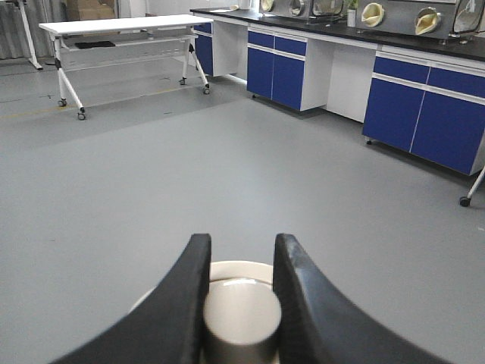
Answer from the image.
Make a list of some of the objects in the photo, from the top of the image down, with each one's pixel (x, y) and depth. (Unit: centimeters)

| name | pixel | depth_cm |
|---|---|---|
| white folding table | [85, 44] | 315.4 |
| blue and white cabinet | [293, 70] | 318.0 |
| blue and white cabinet | [433, 111] | 230.9 |

